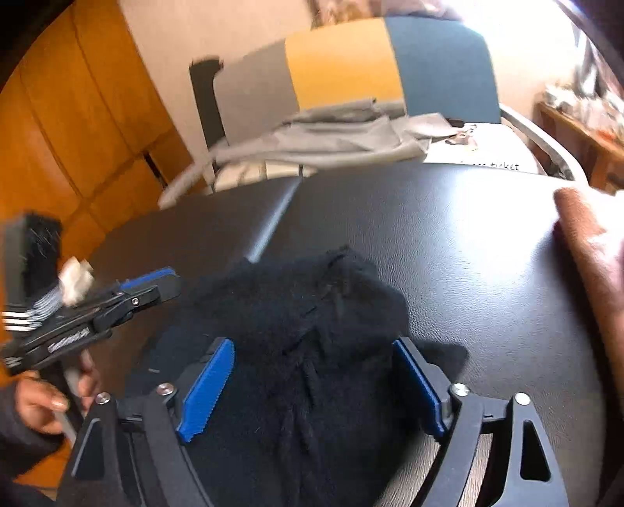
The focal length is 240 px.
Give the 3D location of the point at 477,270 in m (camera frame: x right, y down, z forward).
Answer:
(0.155, -0.003, 0.183)

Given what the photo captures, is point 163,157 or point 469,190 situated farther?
point 163,157

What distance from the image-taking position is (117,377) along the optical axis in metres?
0.219

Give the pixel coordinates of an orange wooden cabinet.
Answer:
[78, 117]

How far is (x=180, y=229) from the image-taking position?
415mm

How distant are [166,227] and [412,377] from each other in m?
0.532

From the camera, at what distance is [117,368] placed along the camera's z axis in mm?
230

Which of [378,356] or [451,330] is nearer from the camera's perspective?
[378,356]

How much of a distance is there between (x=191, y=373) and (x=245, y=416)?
0.054 metres

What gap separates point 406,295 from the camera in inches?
7.59

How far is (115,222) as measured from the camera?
85.5 centimetres

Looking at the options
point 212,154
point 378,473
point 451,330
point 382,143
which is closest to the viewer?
point 378,473

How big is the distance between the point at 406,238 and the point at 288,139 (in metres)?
0.603

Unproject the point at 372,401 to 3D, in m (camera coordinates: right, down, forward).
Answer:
(0.031, 0.063, 0.104)

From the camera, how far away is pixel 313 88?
676mm

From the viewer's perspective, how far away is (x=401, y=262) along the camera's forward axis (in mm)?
216

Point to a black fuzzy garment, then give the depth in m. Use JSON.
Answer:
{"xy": [304, 304], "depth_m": 0.140}

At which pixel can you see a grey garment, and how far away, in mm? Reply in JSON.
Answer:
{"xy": [335, 137], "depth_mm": 616}

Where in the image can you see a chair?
(343,66)

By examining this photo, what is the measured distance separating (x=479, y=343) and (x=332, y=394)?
12.4cm

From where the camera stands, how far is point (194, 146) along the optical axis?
1.254 m
